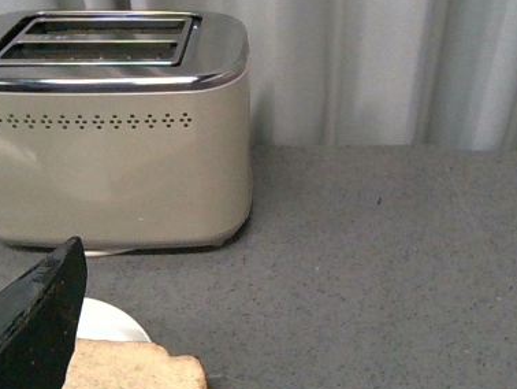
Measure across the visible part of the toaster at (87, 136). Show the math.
Actual size ≈ 22.1 cm
Opposite edges: (87, 11), (87, 248)
Size in the image = 248 − 11 = 237 px
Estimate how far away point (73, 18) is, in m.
0.51
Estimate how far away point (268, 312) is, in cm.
44.6
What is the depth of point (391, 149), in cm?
66.2
